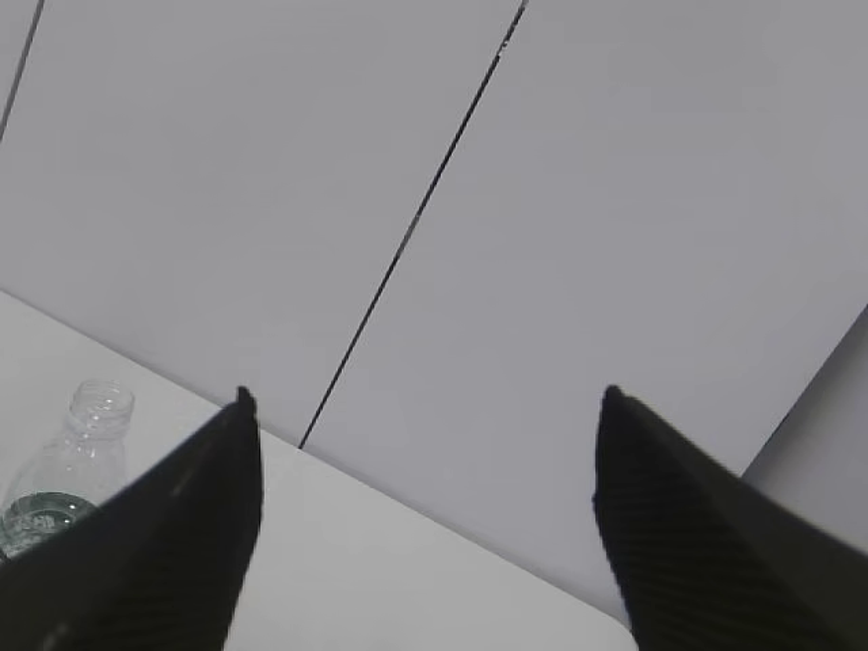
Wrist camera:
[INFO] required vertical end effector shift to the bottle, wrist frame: Down by 16 cm
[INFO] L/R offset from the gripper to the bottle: Left by 18 cm
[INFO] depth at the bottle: 36 cm
